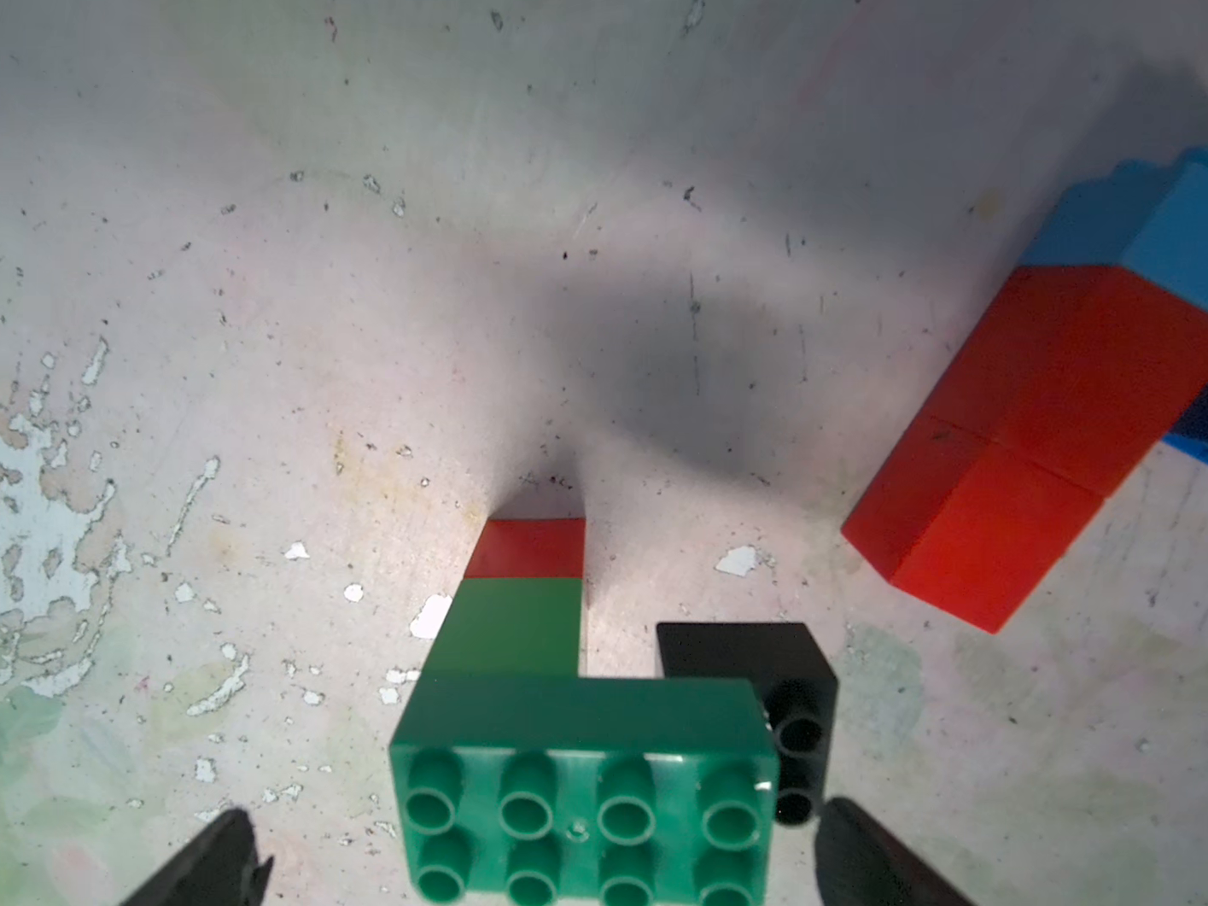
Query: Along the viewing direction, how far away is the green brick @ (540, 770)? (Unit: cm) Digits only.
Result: 8.2
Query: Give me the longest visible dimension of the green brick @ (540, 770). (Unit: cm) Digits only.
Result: 5.4
